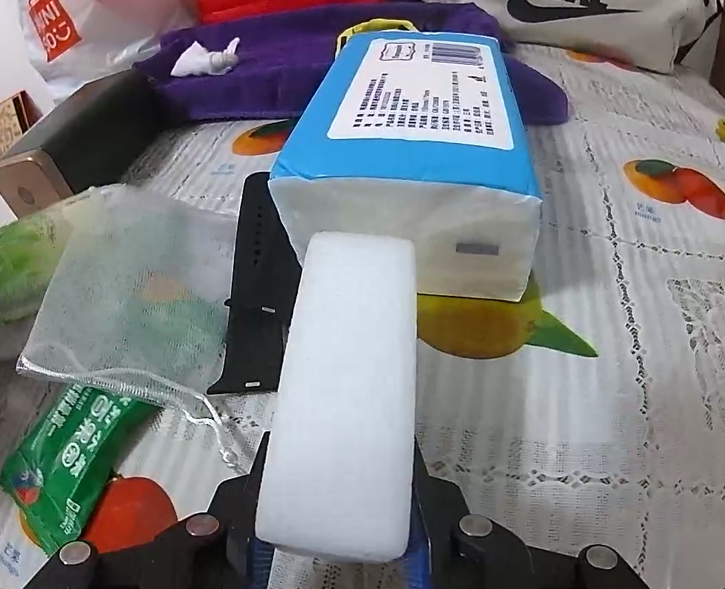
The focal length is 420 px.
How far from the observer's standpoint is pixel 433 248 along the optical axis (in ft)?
0.48

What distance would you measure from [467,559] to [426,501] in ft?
0.06

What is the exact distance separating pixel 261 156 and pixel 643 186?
0.23 metres

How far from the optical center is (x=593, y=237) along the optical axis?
178mm

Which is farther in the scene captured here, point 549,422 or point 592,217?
point 592,217

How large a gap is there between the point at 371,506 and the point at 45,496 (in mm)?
136

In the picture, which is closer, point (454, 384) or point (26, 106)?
point (454, 384)

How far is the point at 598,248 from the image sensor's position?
174 mm

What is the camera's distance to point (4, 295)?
5.66 inches

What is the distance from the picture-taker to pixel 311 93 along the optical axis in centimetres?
26.2

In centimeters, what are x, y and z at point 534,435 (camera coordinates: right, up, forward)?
(5.6, -4.4, 12.3)

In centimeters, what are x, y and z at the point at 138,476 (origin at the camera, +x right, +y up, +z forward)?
(-8.0, -6.4, 12.6)

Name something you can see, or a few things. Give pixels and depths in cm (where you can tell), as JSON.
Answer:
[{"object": "blue tissue pack", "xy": [419, 144], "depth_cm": 13.4}, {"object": "black strap", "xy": [255, 289], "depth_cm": 16.7}, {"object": "white sponge block", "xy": [347, 391], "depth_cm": 8.7}, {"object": "mesh pouch", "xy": [131, 296]}, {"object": "green packet", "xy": [76, 460], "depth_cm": 12.3}]

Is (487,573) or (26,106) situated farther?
(26,106)

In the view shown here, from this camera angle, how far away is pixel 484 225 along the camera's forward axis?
5.21 inches

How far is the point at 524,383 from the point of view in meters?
0.14

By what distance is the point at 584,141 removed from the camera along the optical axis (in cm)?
23.4

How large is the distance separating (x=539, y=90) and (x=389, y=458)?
259 mm
